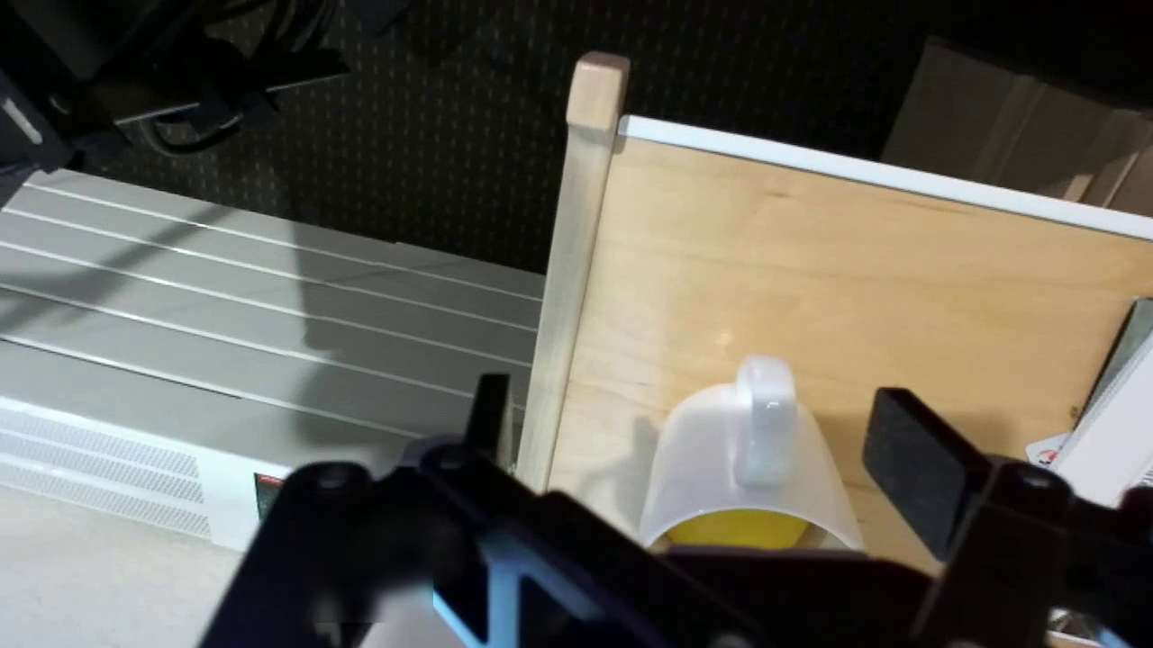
Operator: If y coordinates were measured upward from the bottom edge of the photo, which of the handle or the mug would have the smaller y?
Robot: the mug
Operator: Moving the handle the greatest distance sideways to touch a side border, which border, left or right, would it touch?
Robot: left
